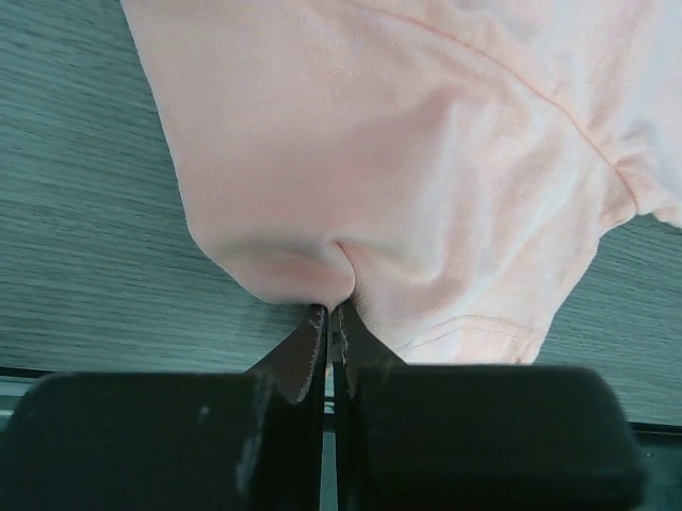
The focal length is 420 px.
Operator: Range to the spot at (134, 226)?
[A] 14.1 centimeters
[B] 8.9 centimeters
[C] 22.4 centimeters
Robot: [A] 14.1 centimeters
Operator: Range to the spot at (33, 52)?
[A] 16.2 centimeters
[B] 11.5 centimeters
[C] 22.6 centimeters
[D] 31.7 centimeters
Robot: [B] 11.5 centimeters
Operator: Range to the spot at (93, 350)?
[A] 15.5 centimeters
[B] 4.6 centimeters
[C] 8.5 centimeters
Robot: [A] 15.5 centimeters
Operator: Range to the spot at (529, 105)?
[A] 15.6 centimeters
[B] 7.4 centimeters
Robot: [A] 15.6 centimeters
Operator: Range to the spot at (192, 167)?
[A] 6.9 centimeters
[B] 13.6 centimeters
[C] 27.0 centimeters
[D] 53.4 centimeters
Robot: [B] 13.6 centimeters
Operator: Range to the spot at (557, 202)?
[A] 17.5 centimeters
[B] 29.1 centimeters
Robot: [A] 17.5 centimeters
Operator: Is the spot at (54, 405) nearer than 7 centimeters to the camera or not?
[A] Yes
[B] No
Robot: [A] Yes
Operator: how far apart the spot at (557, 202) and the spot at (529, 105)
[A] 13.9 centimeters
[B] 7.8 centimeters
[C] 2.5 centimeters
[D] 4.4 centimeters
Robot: [D] 4.4 centimeters
